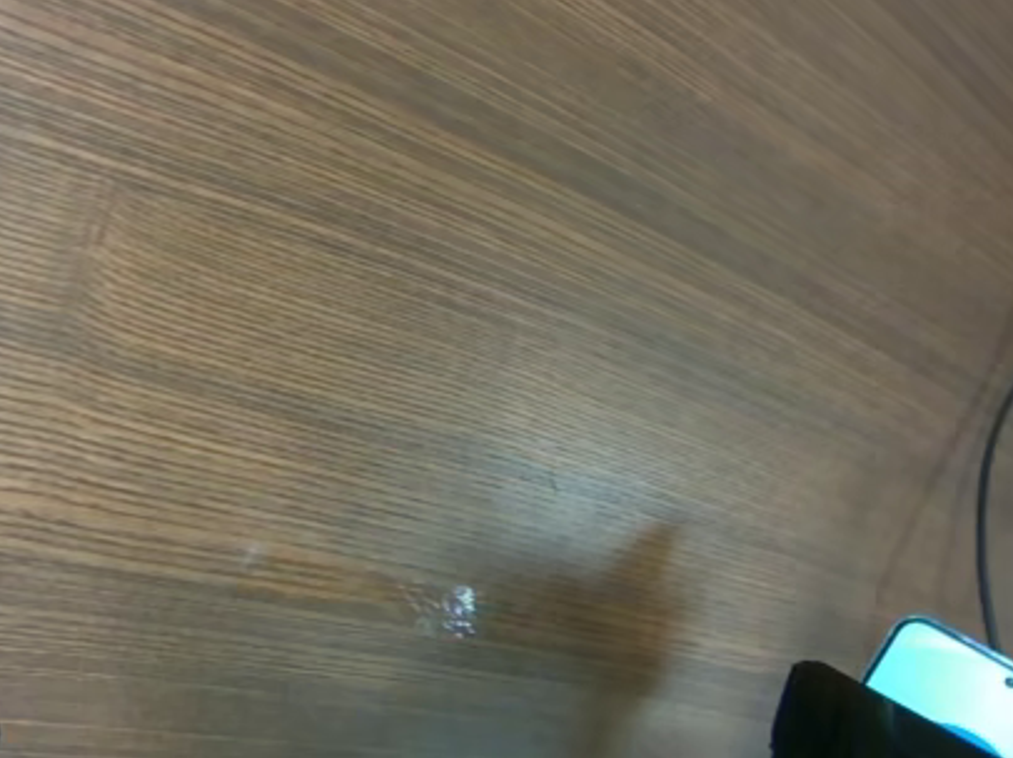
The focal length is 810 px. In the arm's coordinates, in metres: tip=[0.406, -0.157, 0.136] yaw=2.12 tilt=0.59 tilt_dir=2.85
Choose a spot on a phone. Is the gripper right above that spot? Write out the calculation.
Phone: pixel (936, 671)
Going straight down, the gripper lands at: (159, 495)
Offset right in the image ≈ 0.229 m
Offset up in the image ≈ -0.061 m
Image right, in the arm's axes = (cos(yaw), sin(yaw)) = (cos(2.12), sin(2.12)) = (-0.522, 0.853)
Image up, in the arm's axes = (-sin(yaw), cos(yaw)) = (-0.853, -0.522)
Move = offset right × image right + offset up × image up = 0.229 × (-0.522, 0.853) + (-0.061) × (-0.853, -0.522) = (-0.068, 0.227) m
Target = tip + move = (0.406, -0.157) + (-0.068, 0.227) = (0.338, 0.070) m
Distance to move = √((-0.068)² + 0.227²) = 0.237 m
Lined up (within 0.02 m)? 0.237 ≥ 0.02, so no
